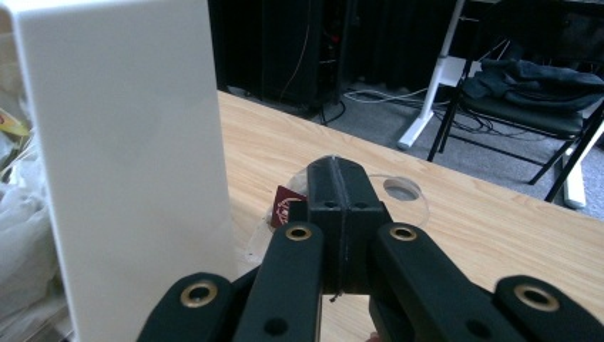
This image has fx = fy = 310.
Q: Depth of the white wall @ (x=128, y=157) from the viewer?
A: 11.4 centimetres
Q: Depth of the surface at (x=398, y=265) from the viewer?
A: 6.3 centimetres
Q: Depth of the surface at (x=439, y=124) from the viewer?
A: 180.5 centimetres
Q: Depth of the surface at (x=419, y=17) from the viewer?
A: 185.1 centimetres
